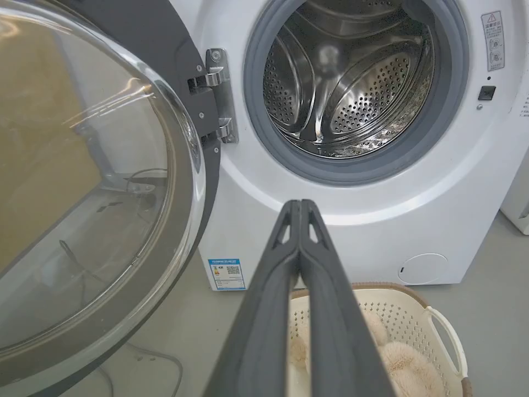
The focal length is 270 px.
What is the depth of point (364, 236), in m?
0.545
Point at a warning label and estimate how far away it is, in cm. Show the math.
Pixel: (226, 268)
Opposite edges: (212, 274), (241, 274)
Apparent size = 241 - 212 = 29 px
Actual size ~ 6.6 cm
Distance = focal length * actual size / apparent size = 270 * 6.6 / 29 = 61.4 cm
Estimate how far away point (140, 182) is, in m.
0.293
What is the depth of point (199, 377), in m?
0.511
